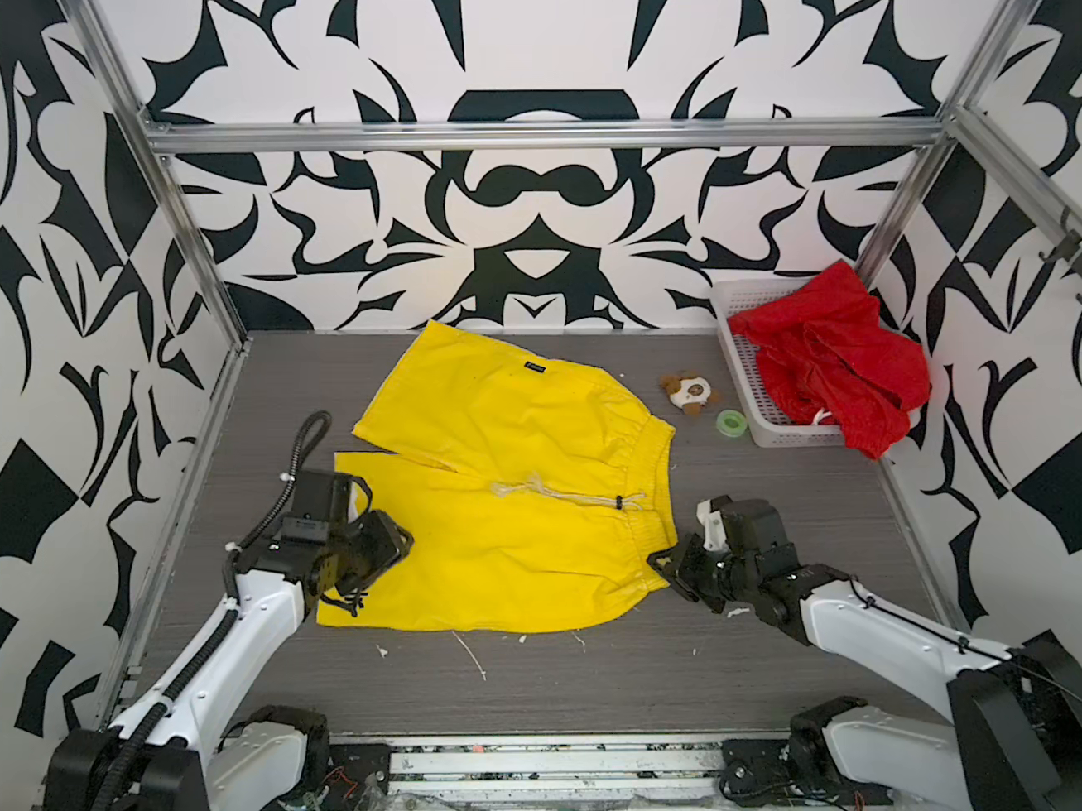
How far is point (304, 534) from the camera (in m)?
0.670
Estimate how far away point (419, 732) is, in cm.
78.9
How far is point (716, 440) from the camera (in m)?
1.104
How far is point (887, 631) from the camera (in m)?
0.542
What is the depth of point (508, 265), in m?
1.173
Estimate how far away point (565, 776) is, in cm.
76.4
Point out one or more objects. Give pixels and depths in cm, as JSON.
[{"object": "brown white plush toy", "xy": [690, 394], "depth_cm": 110.9}, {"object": "white plastic basket", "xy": [736, 296], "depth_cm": 119.9}, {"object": "green tape roll", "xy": [733, 423], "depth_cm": 109.8}, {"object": "red shorts", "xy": [824, 347], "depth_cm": 106.8}]
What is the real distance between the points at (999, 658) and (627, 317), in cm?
88.9
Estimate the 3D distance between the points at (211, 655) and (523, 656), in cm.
47.5
